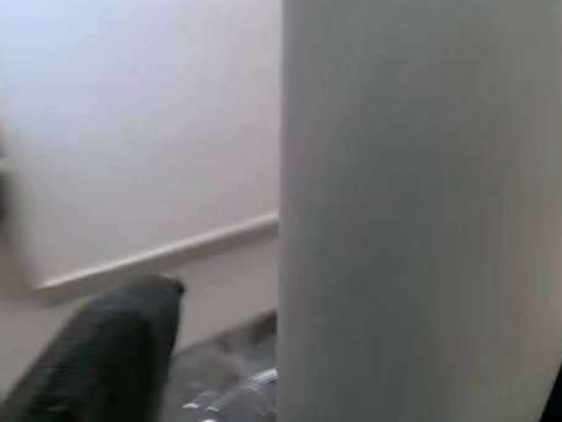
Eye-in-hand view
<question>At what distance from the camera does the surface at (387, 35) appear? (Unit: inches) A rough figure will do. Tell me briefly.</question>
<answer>The distance between the lens and the surface at (387, 35) is 2 in.</answer>
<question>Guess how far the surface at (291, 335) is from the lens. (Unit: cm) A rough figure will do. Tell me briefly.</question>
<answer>The z-distance from the camera to the surface at (291, 335) is 7 cm.</answer>
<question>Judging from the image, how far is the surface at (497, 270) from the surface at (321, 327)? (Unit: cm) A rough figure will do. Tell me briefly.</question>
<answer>The Euclidean distance from the surface at (497, 270) to the surface at (321, 327) measures 2 cm.</answer>
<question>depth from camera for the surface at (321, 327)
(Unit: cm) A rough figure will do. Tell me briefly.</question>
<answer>Seen from the camera, the surface at (321, 327) lies at a depth of 6 cm.</answer>
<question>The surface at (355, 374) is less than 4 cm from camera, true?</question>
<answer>no</answer>
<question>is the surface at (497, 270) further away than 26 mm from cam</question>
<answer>yes</answer>
